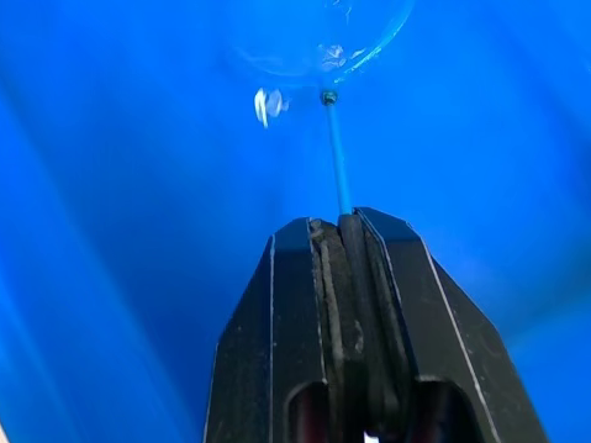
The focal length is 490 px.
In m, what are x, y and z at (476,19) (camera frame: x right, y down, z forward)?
(0.065, -0.072, 0.167)

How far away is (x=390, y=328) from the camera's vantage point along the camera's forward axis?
0.063m

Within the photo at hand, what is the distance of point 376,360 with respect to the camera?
0.205 ft

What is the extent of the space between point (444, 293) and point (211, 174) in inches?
3.84

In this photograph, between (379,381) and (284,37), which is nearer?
(379,381)

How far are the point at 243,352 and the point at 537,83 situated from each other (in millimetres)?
154

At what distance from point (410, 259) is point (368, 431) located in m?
0.023

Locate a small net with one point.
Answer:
(337, 148)

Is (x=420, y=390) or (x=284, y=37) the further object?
(x=284, y=37)

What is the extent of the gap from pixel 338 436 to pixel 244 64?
124mm

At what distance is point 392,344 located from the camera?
2.43 inches

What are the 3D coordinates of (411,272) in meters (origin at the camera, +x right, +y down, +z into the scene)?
(0.016, 0.007, 0.067)

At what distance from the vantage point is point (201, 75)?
0.156 m

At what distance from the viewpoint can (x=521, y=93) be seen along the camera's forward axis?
0.166 meters

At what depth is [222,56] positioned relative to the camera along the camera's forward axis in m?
0.157

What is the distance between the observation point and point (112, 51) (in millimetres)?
159

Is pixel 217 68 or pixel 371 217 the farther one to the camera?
pixel 217 68

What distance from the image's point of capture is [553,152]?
0.532 ft
